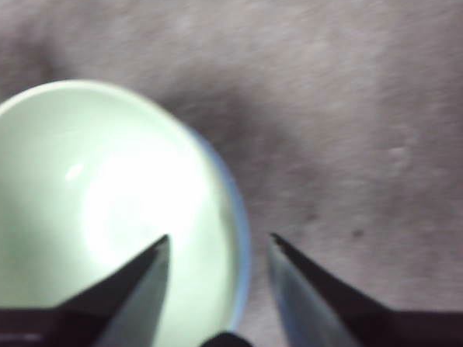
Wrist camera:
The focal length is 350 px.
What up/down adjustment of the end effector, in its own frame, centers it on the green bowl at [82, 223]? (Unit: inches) down 1.0 in
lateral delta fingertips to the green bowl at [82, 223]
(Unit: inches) left 3.1 in
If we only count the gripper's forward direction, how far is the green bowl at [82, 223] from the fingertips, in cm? 6.2 cm
